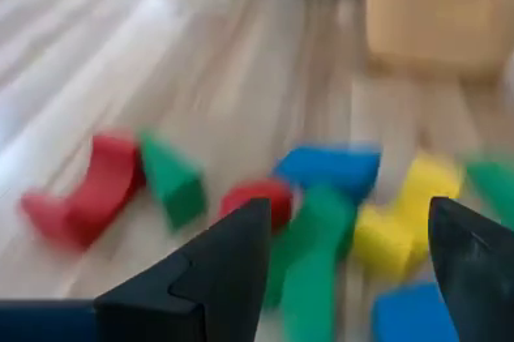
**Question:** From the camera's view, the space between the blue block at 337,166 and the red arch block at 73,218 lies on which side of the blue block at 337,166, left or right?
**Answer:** left

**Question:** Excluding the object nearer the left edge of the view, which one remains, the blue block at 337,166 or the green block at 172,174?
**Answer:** the blue block

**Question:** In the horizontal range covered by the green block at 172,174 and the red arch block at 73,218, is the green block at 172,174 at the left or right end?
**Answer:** right

